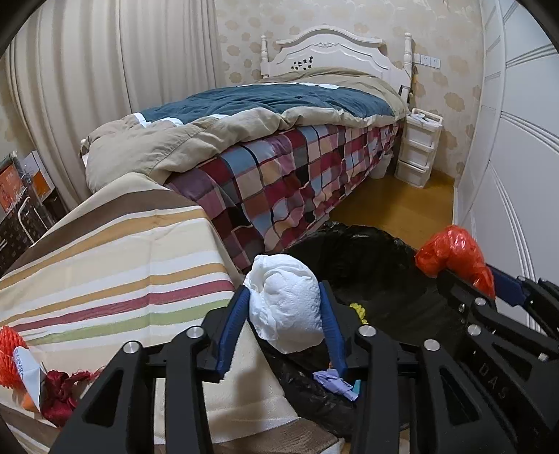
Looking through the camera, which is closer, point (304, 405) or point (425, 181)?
point (304, 405)

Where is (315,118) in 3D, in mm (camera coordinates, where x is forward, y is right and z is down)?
(569, 101, -308)

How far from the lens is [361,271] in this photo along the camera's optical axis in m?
0.335

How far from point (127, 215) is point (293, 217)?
19.00 inches

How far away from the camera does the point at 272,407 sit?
9.6cm

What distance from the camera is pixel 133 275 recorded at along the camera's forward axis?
175 millimetres

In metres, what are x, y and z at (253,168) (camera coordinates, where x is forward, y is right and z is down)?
(0.472, -0.057, -0.129)

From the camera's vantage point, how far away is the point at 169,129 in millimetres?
365

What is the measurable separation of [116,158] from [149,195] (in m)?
0.220

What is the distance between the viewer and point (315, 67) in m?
1.702

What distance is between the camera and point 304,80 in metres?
1.506

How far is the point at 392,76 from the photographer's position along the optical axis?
4.371ft

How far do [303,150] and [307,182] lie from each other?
0.105 metres

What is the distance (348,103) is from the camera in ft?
2.687

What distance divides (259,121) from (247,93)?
839 millimetres

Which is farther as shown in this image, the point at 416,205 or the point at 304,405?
the point at 416,205

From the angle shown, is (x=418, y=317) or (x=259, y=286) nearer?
(x=259, y=286)

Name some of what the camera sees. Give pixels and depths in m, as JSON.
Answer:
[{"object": "striped worktop", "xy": [110, 267], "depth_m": 0.183}]
